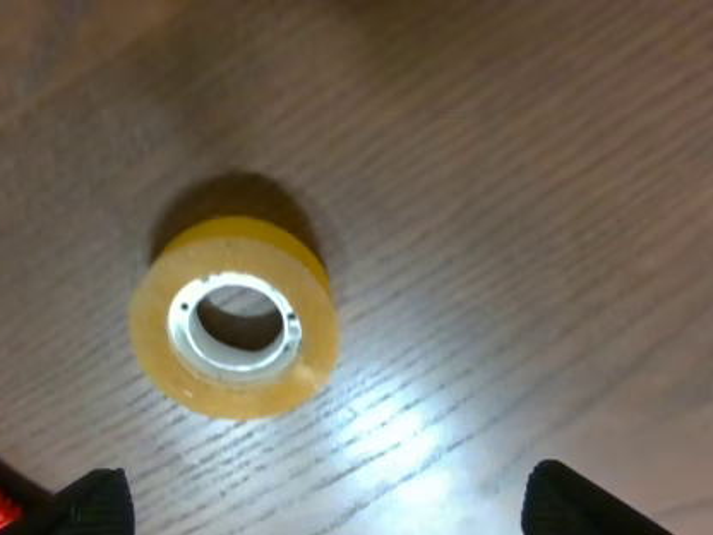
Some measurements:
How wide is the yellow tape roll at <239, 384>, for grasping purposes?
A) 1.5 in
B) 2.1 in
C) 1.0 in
B)
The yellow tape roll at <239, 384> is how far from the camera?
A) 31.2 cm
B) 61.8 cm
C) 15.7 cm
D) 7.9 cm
C)
